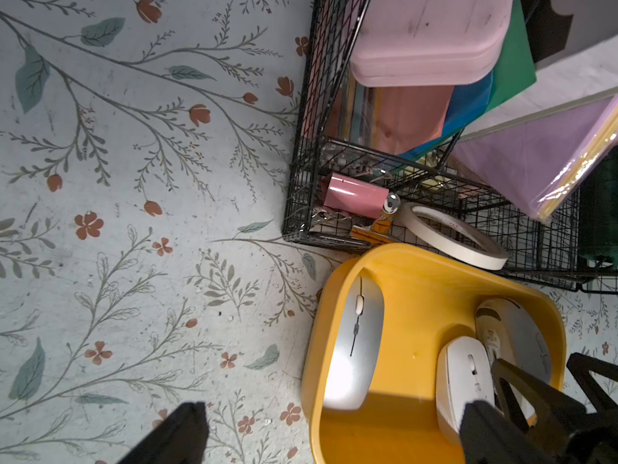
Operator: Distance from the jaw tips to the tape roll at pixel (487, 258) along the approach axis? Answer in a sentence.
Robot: The forward offset of the tape roll from the gripper's fingertips along the gripper's axis is 0.130m.
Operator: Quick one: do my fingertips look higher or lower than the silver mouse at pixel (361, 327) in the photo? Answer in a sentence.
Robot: The fingertips are lower in the photo.
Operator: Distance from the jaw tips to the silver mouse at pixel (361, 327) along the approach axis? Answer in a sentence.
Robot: The forward offset of the silver mouse at pixel (361, 327) from the gripper's fingertips along the gripper's axis is 0.124m.
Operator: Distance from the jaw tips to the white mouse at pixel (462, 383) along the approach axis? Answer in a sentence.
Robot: The forward offset of the white mouse at pixel (462, 383) from the gripper's fingertips along the gripper's axis is 0.135m.
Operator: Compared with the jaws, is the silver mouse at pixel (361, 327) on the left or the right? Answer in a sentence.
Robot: From the hand's current position, the silver mouse at pixel (361, 327) is to the right.
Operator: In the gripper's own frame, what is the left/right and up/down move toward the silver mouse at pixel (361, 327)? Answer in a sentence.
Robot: The sideways and vertical offset from the gripper's axis to the silver mouse at pixel (361, 327) is 0.026m to the right and 0.075m down.
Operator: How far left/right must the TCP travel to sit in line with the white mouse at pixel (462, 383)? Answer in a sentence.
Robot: To line the gripper up with the white mouse at pixel (462, 383), it needs to move 0.125m to the right.
